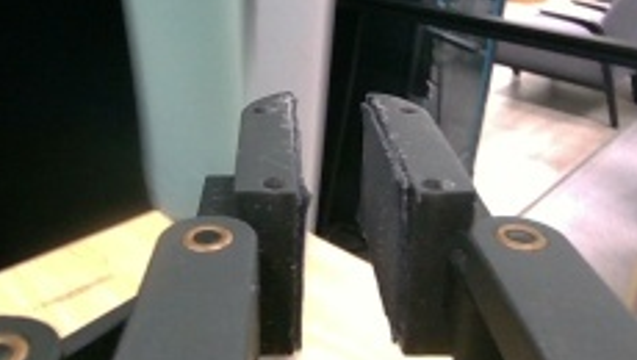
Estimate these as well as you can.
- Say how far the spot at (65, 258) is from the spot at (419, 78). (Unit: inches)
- 45.9 in
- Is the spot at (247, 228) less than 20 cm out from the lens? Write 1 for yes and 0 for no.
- 1
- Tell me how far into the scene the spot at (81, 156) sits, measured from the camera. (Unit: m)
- 1.298 m
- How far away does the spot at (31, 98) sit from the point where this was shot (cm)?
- 116.5 cm
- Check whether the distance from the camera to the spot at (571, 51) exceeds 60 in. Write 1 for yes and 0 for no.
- 0
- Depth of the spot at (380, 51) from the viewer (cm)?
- 152.6 cm
